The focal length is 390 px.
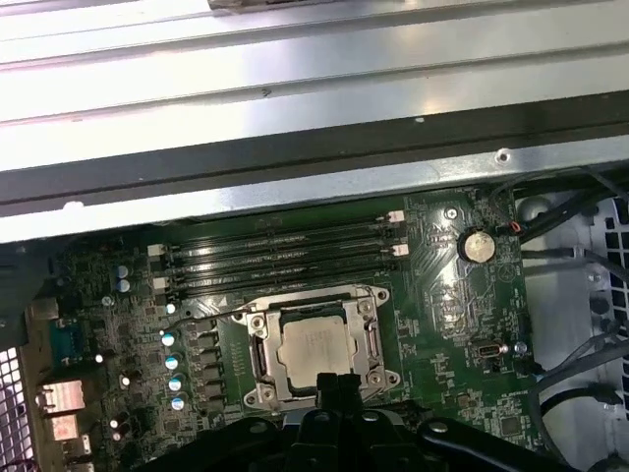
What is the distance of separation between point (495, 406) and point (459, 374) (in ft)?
0.111

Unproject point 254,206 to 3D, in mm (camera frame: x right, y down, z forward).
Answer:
(-15, -9, 104)

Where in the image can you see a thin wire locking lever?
(212,313)

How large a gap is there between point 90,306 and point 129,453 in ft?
0.325

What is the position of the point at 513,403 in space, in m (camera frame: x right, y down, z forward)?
(0.135, 0.109, 0.259)

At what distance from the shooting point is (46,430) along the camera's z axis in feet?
0.730

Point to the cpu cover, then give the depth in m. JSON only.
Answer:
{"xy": [260, 345], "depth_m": 0.248}

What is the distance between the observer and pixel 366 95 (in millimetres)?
278

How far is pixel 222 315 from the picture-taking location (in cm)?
24.9

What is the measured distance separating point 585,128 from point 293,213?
17.0cm

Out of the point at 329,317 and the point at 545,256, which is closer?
the point at 329,317

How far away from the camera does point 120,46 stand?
0.269m

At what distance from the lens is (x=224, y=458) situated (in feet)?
0.321

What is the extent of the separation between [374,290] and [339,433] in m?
0.151

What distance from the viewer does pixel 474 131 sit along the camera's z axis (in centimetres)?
10.4

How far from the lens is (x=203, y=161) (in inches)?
4.01

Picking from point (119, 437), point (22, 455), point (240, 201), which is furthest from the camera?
point (119, 437)

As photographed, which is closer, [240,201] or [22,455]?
[240,201]

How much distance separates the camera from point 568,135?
105mm
